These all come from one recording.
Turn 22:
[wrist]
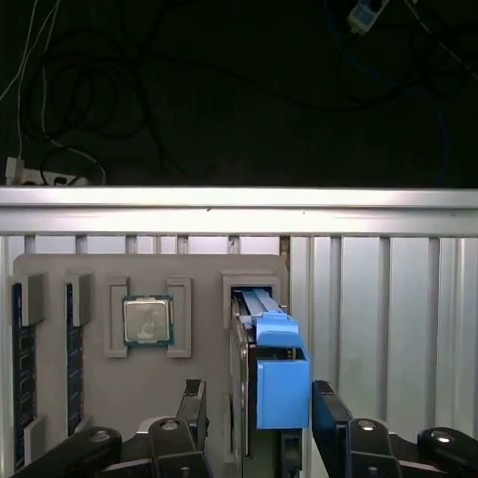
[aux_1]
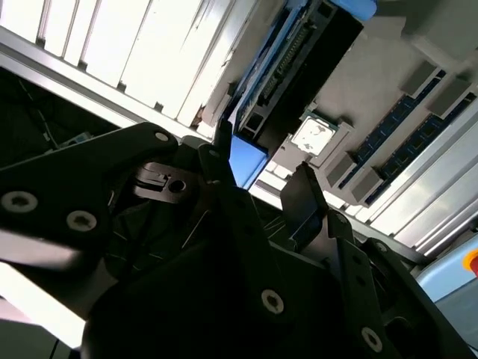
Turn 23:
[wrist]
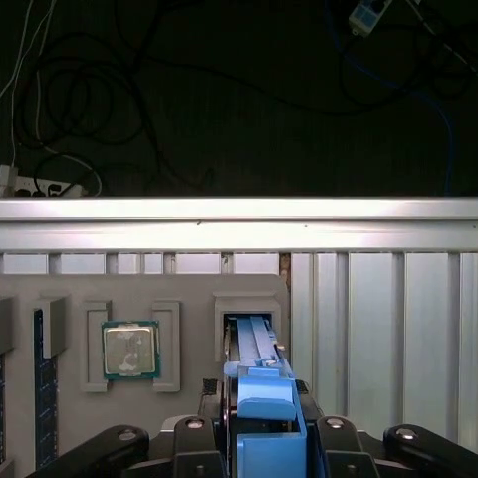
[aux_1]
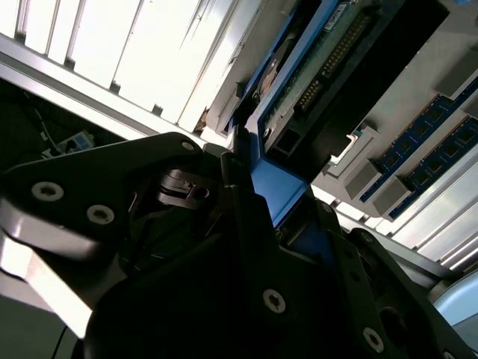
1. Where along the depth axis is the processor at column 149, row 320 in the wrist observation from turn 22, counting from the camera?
11.3in.
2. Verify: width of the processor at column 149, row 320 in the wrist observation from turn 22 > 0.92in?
Yep.
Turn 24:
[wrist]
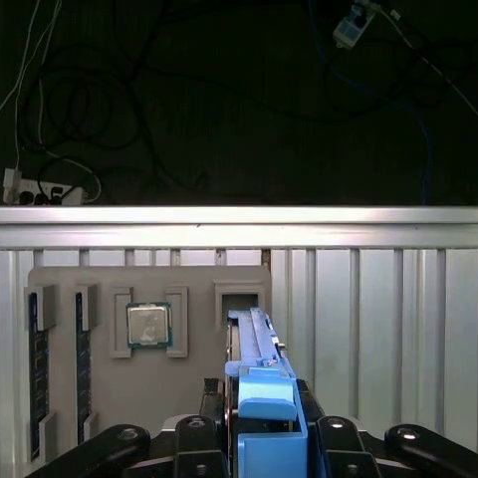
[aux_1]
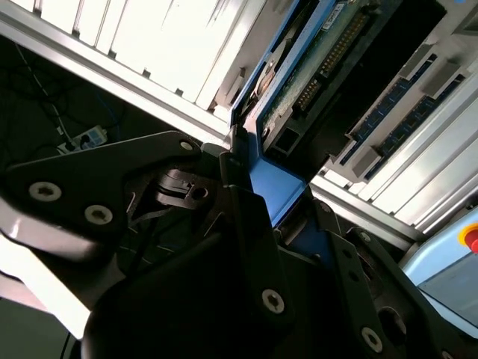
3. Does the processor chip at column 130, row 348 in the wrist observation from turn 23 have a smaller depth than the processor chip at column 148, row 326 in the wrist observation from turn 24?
Yep.
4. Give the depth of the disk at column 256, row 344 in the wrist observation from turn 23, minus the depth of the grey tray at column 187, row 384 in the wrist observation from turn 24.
-6.0in.
